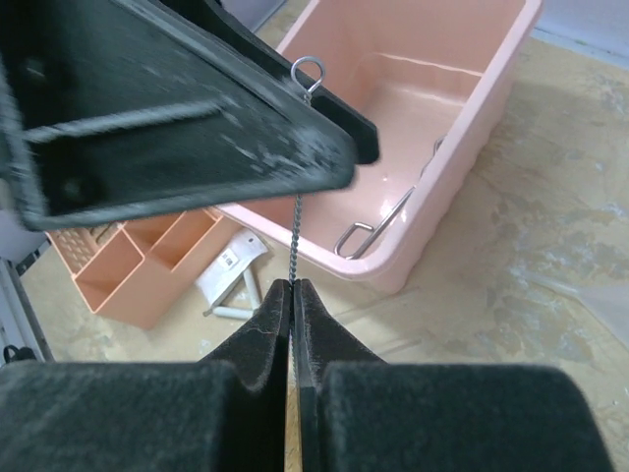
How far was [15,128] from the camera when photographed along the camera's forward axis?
10.1 centimetres

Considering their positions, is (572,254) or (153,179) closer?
(153,179)

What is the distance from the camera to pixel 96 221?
0.11 metres

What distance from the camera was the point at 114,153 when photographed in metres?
0.11

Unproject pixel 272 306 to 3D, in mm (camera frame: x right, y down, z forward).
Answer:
(-11, 19, 112)

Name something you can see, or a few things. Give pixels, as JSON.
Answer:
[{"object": "brush", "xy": [295, 236]}, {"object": "pink bin", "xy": [462, 88]}]

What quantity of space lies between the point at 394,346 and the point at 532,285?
137 mm

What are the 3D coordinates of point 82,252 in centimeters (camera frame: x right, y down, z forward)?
(-30.9, 2.1, 55.1)

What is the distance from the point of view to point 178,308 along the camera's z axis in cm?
52.1

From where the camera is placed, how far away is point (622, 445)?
327mm

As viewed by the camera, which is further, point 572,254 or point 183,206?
point 572,254

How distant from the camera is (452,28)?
0.43 m

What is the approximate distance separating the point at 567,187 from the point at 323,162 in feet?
1.31

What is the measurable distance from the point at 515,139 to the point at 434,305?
19.9 centimetres

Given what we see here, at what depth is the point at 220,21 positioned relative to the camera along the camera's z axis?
142 millimetres

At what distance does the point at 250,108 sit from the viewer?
0.10 meters

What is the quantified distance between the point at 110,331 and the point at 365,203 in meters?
0.37

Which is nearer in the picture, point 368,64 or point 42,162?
point 42,162
